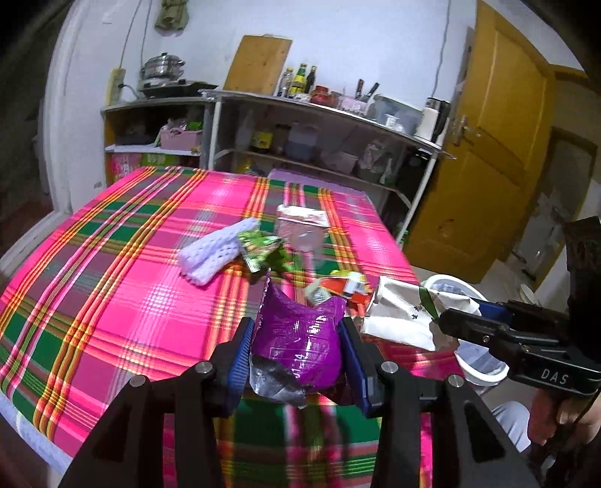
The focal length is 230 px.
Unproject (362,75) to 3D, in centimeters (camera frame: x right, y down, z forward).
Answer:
(38.3, -111.0, 99.4)

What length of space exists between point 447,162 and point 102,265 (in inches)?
54.43

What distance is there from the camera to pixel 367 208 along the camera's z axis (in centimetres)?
50.3

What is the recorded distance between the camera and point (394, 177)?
4.172ft

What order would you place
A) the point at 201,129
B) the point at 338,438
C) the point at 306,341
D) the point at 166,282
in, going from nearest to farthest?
the point at 306,341 < the point at 338,438 < the point at 166,282 < the point at 201,129

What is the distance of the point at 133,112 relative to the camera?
2.787ft

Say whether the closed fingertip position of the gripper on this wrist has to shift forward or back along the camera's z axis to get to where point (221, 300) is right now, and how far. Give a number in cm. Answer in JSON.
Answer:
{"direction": "forward", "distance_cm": 8.6}

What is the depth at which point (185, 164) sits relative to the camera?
100.9cm

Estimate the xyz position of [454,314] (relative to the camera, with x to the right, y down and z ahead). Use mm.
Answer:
(111, 37, 134)

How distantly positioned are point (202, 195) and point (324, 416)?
389mm

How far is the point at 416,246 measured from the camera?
126.4cm

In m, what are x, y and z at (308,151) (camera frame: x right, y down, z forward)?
(0.060, -0.615, 1.171)

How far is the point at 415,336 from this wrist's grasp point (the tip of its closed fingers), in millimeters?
92

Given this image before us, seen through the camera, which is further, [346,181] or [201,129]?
[346,181]

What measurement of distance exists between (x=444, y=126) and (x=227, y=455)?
115.9 cm

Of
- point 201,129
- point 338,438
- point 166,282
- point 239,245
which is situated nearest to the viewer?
point 338,438

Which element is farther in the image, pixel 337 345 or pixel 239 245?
pixel 239 245

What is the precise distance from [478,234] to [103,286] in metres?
1.720

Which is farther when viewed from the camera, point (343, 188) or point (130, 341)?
point (343, 188)

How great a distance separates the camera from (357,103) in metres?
1.052

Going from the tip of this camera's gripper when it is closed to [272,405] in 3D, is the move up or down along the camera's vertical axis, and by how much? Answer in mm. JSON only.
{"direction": "down", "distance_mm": 72}

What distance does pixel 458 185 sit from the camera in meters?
1.015

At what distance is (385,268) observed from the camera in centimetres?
32.6

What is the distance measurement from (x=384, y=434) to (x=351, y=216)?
428 millimetres

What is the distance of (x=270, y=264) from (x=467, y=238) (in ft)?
4.842

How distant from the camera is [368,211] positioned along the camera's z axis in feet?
1.614

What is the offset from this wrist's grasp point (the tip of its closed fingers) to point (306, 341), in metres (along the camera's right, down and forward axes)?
(0.004, -0.002, -0.038)
